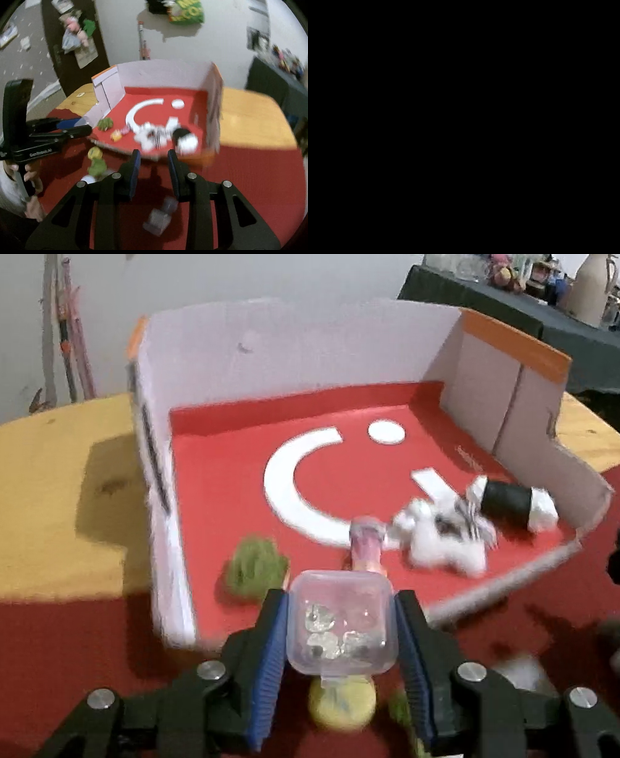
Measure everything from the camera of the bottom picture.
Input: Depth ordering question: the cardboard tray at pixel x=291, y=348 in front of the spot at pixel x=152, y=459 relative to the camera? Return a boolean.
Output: False
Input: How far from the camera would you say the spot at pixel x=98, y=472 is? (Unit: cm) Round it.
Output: Depth: 28 cm.
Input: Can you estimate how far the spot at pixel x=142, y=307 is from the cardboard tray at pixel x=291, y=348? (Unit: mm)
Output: 1047 mm
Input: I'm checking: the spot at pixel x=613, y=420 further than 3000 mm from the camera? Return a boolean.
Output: False
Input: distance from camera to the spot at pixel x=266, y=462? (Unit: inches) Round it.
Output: It's 11 in away.
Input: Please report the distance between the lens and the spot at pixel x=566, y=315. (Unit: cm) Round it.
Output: Close to 98 cm.
